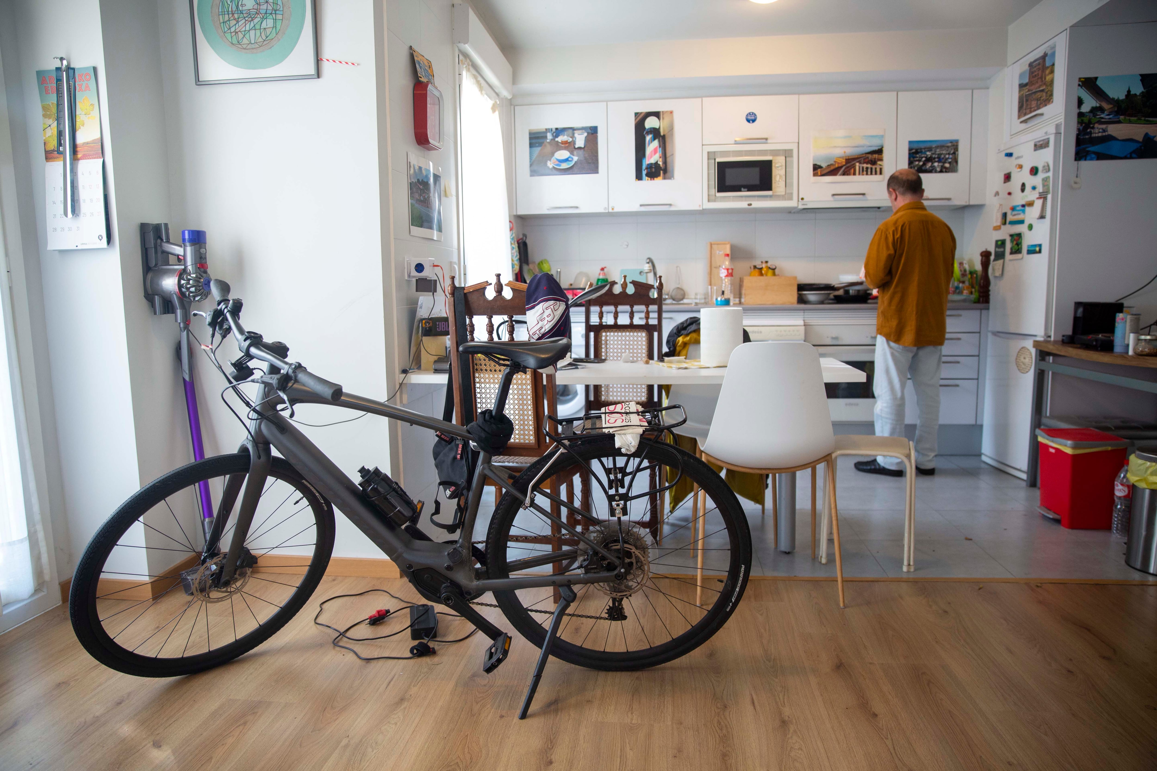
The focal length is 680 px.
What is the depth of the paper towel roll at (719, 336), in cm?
237.5
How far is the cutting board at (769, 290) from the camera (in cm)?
450.4
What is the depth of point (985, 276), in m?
4.10
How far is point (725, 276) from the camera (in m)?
4.62
